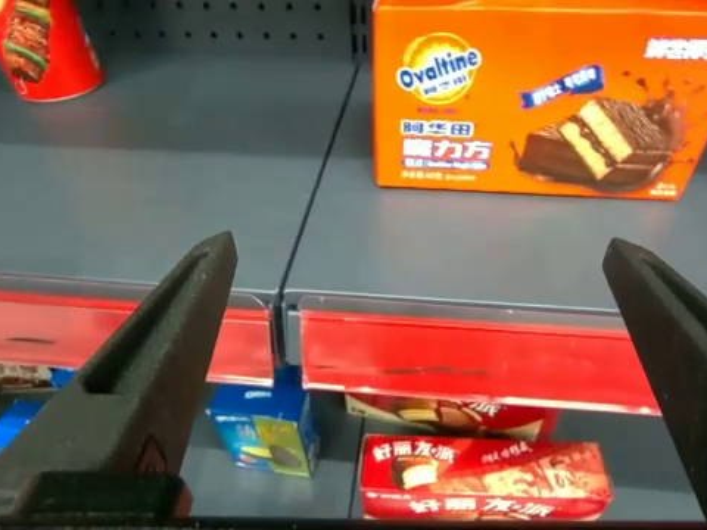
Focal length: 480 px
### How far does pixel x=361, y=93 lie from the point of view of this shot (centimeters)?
37.7 cm

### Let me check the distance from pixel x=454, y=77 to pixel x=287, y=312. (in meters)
0.135 m

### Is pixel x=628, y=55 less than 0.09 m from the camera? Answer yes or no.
No

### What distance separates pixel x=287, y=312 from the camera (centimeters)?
22.2 cm

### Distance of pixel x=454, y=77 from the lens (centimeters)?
22.5 cm

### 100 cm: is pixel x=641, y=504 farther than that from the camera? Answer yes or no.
No

